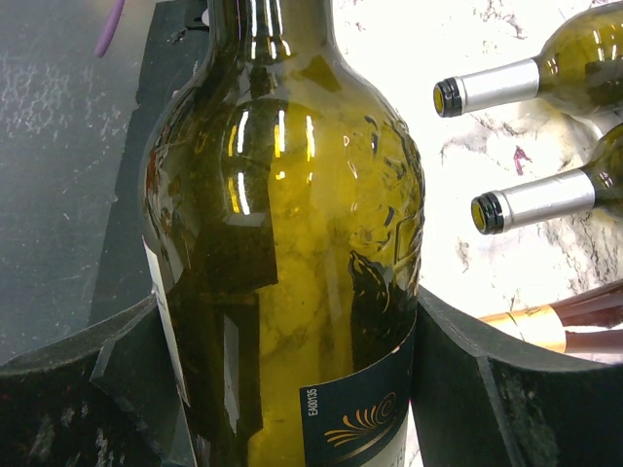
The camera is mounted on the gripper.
| the surface at (29, 172) or the surface at (316, 173) farther away | surface at (29, 172) |
| depth of the surface at (191, 328) (inches) | 3.3 |
| camera range to the surface at (222, 255) (inches) | 2.9 |
| depth to the surface at (363, 436) (inches) | 3.7 |
| deeper object, the surface at (606, 372) vs the surface at (124, 223) | surface at (124, 223) |
| direct distance the surface at (316, 173)–the surface at (29, 172) (inches) | 16.5 |
